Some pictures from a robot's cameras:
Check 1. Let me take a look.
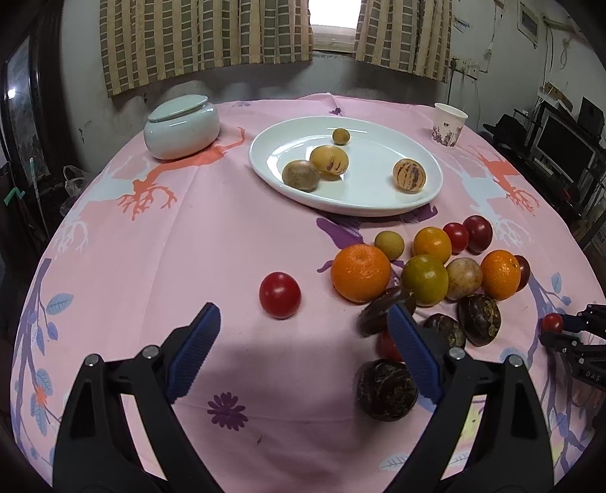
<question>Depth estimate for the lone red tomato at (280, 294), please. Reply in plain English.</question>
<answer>Somewhere near 15.3 centimetres.</answer>
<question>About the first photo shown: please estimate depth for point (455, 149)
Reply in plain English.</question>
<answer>It's roughly 38.2 centimetres from the lens.</answer>
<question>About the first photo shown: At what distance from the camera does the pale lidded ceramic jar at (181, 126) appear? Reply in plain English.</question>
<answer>Looks like 28.9 centimetres.</answer>
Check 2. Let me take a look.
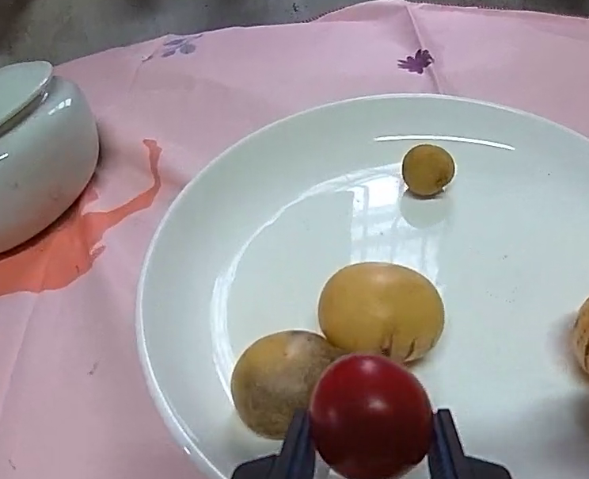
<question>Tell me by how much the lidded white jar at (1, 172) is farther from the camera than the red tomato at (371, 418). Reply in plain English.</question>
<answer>Roughly 14.2 centimetres farther from the camera.</answer>
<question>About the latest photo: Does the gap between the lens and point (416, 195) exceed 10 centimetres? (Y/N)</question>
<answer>Y</answer>
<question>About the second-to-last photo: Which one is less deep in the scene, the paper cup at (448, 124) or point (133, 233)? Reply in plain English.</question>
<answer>Should be point (133, 233).</answer>
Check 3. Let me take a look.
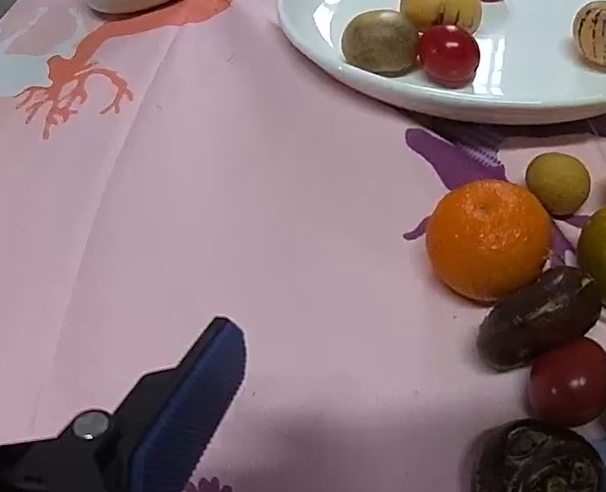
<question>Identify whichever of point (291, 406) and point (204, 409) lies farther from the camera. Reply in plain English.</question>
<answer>That's point (291, 406).</answer>
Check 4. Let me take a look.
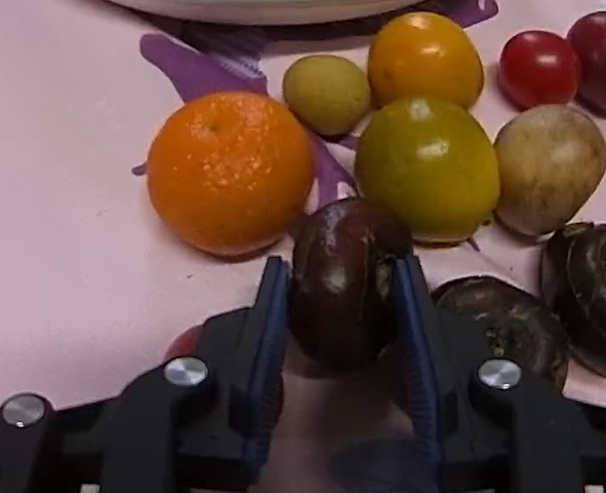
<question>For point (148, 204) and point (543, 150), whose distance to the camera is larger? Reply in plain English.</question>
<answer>Probably point (148, 204).</answer>
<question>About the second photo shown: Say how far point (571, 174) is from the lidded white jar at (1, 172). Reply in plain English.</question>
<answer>Close to 32.2 centimetres.</answer>
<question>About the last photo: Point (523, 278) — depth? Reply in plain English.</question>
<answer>Its depth is about 15.5 centimetres.</answer>
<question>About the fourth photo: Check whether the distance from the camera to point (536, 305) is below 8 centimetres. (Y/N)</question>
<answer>N</answer>
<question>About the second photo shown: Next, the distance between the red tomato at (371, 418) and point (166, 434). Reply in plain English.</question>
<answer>Straight line: 10.7 centimetres.</answer>
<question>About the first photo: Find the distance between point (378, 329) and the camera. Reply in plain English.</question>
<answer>I'd estimate 13.9 centimetres.</answer>
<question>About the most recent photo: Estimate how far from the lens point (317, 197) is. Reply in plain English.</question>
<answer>Close to 15.8 centimetres.</answer>
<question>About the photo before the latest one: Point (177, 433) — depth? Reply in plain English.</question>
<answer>Around 9.1 centimetres.</answer>
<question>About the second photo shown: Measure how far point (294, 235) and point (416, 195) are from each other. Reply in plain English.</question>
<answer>They're about 6.9 centimetres apart.</answer>
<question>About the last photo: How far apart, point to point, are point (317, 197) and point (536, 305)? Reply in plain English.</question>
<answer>Somewhere around 6.9 centimetres.</answer>
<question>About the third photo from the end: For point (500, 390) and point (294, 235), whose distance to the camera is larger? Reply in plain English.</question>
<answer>That's point (294, 235).</answer>
